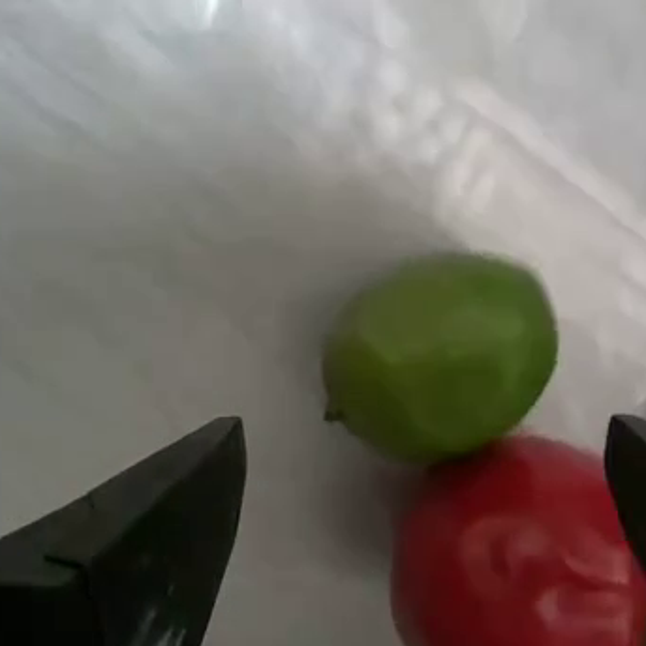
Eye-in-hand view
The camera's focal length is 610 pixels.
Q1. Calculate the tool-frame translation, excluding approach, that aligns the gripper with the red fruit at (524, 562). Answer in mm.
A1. right: 22 mm, down: 31 mm

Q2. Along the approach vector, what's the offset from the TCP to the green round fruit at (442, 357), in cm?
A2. approximately 2.5 cm

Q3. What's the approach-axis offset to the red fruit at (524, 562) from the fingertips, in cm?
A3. approximately 0.6 cm

